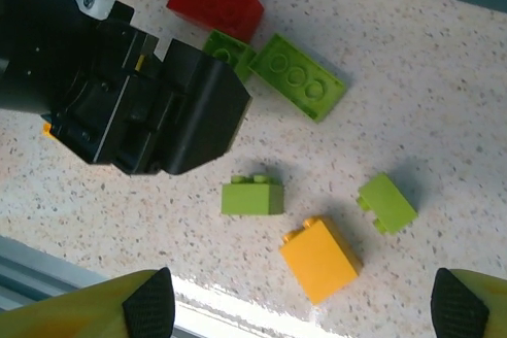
**Question:** From the camera's view, a person staring at the yellow lego @ (318, 255) hears 'look at the red lego @ (206, 2)'. Which way do they turn, right or left?
**Answer:** left

**Question:** If the red lego @ (206, 2) got shoved toward the yellow lego @ (318, 255), would it move to the right from the camera's view?
**Answer:** yes

**Question:** If you slide a sheet of paper down over the printed photo from its top edge, which of the yellow lego @ (318, 255) or the red lego @ (206, 2) gets hidden first?
**Answer:** the red lego

**Question:** If you crop this photo from the top edge downward, is the yellow lego @ (318, 255) the last of the two to be cut away, compared with the small green lego @ (281, 64)?
**Answer:** yes

